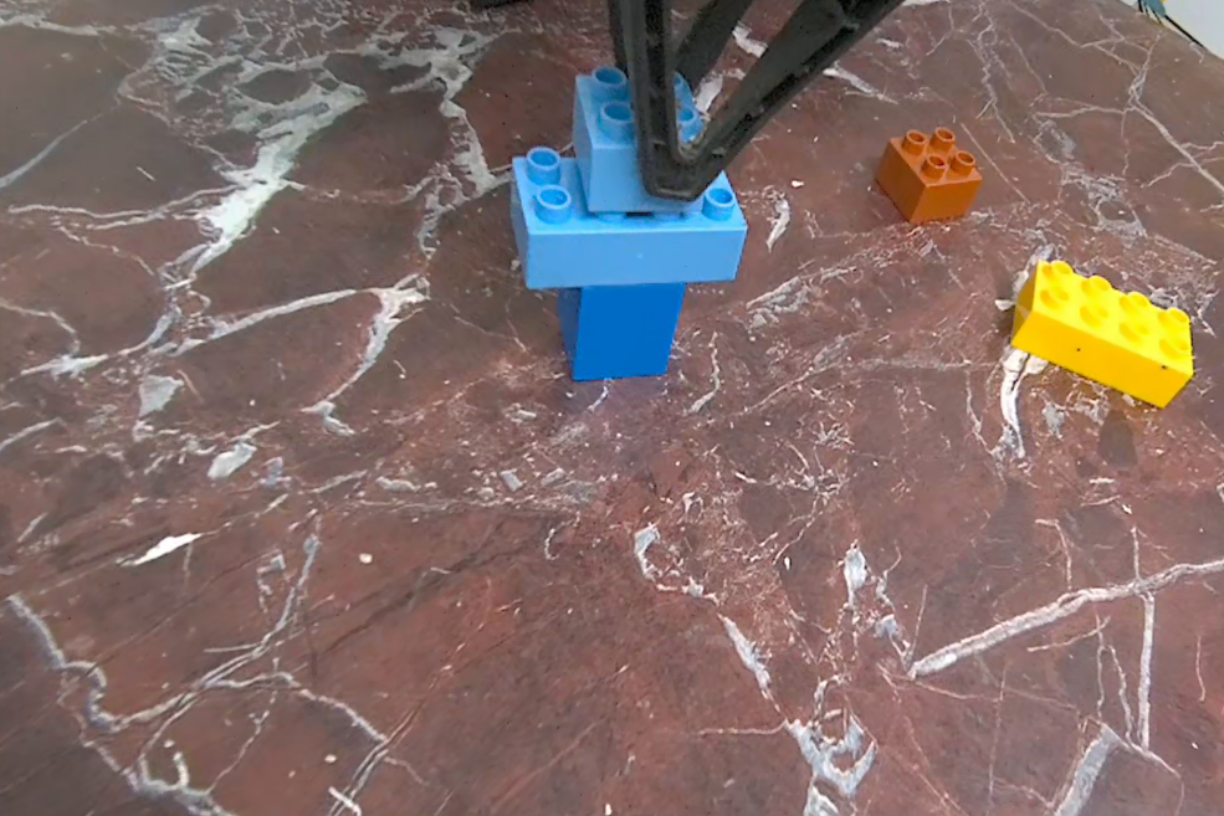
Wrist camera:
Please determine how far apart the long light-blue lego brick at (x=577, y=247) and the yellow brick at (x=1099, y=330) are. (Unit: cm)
Looks like 20.4 cm.
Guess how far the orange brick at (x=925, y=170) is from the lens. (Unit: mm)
It's about 359 mm away.
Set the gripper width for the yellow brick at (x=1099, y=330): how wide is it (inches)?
Just about 1.4 in.
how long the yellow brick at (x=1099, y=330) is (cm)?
That's around 6.9 cm.
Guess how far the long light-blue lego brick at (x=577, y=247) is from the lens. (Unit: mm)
It's roughly 231 mm from the lens.
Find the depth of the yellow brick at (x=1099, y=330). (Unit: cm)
31.9 cm from the camera.
